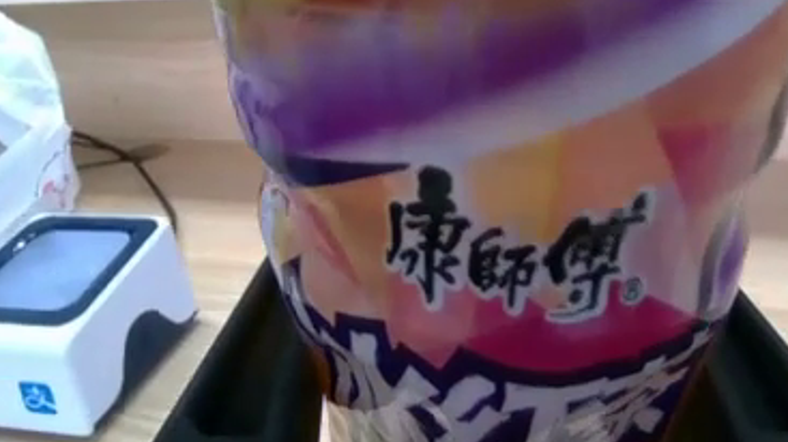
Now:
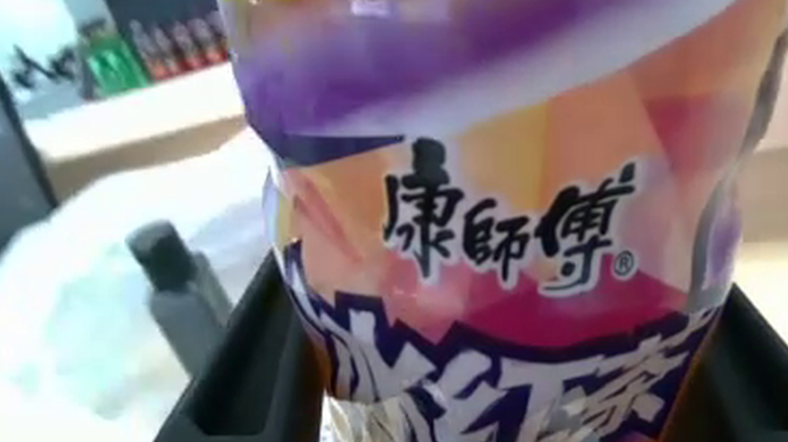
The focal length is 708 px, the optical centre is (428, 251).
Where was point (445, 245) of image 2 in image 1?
moved
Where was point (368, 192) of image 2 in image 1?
moved
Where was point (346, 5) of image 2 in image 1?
moved
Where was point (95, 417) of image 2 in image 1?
out of view
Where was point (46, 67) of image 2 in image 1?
out of view
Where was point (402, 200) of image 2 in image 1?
moved
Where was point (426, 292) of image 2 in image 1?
moved
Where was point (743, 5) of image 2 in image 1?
on the gripper
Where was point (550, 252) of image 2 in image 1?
moved
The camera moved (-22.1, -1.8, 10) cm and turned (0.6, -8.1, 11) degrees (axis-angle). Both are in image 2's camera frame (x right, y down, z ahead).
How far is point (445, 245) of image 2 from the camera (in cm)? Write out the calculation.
Match in image 1: it moved, so can't triangulate
Estimated depth: about 6.8 cm
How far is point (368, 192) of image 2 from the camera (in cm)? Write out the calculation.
Match in image 1: it moved, so can't triangulate
Estimated depth: about 6.7 cm
